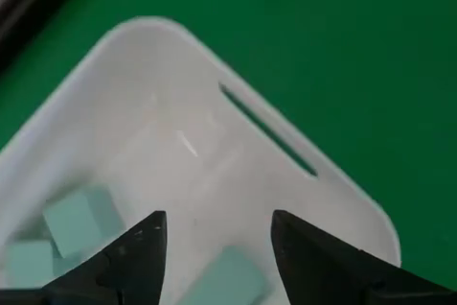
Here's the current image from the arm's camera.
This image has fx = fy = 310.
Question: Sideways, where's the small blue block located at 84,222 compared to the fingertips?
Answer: 7.1cm left

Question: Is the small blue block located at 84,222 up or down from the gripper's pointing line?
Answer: Down

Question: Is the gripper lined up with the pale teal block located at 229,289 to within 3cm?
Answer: No

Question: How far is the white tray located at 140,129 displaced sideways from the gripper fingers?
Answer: 4.3cm left

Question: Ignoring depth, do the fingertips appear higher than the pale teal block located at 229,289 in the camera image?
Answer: Yes

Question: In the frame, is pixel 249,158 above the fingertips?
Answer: Yes

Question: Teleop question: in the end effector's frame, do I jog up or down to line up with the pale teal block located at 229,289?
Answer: Down

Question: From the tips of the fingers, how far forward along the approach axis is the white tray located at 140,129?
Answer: 10.4cm

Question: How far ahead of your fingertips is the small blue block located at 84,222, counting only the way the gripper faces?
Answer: 6.2cm

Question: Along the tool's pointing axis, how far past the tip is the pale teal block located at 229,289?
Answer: 5.0cm

